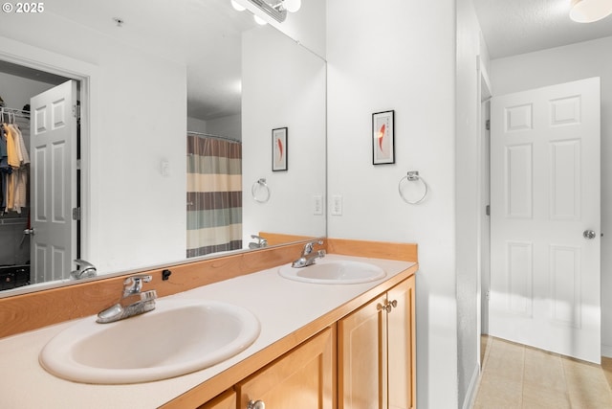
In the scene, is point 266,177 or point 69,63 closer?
point 69,63

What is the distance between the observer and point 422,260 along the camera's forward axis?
5.46 ft

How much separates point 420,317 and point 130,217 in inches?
54.5

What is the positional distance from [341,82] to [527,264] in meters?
2.06

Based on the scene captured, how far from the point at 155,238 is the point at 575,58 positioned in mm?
3240

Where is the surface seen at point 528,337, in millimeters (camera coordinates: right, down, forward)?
(1741, 1041, 2625)

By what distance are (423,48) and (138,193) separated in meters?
1.46

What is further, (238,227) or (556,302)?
(556,302)

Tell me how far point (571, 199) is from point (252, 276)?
7.96 feet

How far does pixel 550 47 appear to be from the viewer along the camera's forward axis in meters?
2.66

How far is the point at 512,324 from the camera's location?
270 cm

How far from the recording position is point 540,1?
2047 millimetres

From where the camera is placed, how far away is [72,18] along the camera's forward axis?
0.94 meters

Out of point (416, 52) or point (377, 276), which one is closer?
point (377, 276)

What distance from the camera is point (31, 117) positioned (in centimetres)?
86

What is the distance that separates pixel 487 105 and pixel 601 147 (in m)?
0.86

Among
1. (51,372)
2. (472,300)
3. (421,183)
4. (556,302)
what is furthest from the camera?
(556,302)

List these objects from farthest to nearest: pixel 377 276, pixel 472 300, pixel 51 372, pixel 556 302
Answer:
pixel 556 302
pixel 472 300
pixel 377 276
pixel 51 372

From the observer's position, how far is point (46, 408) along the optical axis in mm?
504

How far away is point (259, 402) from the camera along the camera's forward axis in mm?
700

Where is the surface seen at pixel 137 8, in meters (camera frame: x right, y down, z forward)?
(-0.55, -0.64, 1.10)

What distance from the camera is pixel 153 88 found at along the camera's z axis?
114 centimetres

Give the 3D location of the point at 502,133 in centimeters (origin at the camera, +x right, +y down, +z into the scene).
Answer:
(160, -58, 273)
